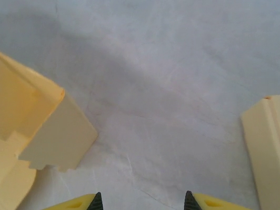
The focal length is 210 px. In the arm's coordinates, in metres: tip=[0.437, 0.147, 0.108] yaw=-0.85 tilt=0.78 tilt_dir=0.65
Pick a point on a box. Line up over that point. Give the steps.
Box: pixel (27, 131)
Spot straight below the gripper: (136, 199)
Gap right in the image ≈ -0.105 m
Gap up in the image ≈ 0.061 m
Image right, in the arm's axes = (cos(yaw), sin(yaw)) = (cos(-0.85), sin(-0.85)) = (0.660, -0.751)
Image up, in the arm's axes = (-sin(yaw), cos(yaw)) = (0.751, 0.660)
Move = gap right · image right + gap up · image up = -0.105 · (0.660, -0.751) + 0.061 · (0.751, 0.660) = (-0.023, 0.119) m
New position = tip + move = (0.437, 0.147) + (-0.023, 0.119) = (0.414, 0.266) m
Length of the move = √((-0.023)² + 0.119²) = 0.121 m
Lined up already (within 0.02 m)? 0.121 ≥ 0.02, so no
